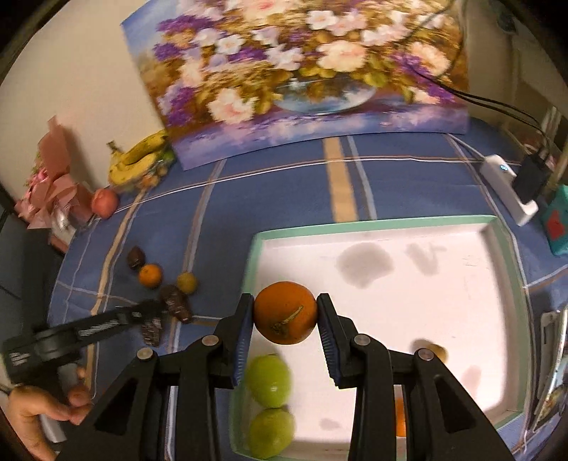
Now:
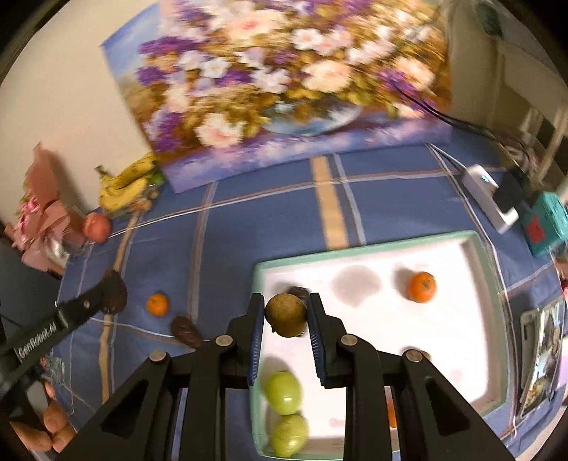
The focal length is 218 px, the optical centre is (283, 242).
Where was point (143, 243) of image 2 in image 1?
[146, 217]
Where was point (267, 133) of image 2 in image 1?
[279, 110]
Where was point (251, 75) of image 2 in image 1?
[265, 52]
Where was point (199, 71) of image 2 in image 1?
[214, 48]
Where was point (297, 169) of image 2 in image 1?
[308, 148]
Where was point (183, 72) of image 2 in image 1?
[198, 49]
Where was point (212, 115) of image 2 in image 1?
[225, 90]
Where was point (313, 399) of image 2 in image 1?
[304, 393]
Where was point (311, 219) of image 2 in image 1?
[319, 194]
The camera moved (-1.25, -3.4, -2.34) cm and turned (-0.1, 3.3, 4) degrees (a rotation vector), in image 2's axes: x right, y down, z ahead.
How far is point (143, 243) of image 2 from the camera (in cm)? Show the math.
In image 1: (146, 217)
Lens distortion: too large to triangulate
Depth ≈ 37.4 cm
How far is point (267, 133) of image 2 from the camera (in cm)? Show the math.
In image 1: (279, 110)
Lens distortion: too large to triangulate
Depth ≈ 33.8 cm
